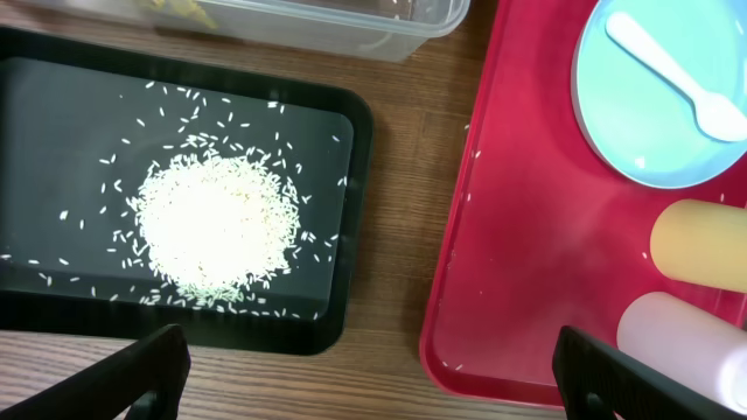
Question: how much further does the gripper need to advance to be level with the black tray seen at <76, 98>
Answer in centimetres. Round it. Number only.
Answer: 20

Question: how much further does the gripper need to advance to be level with the red tray seen at <545, 266>
Answer in centimetres. Round it. Number only.
Answer: 20

Question: how much further does the gripper need to advance to be level with the white spoon
Answer in centimetres. Round it. Number only.
Answer: 26

Question: how do i move the hand so it points straight at the black tray seen at <76, 98>, left/right and up/down
Answer in centimetres. Round it. Number only. Count right and down as positive.
Answer: [-21, -3]

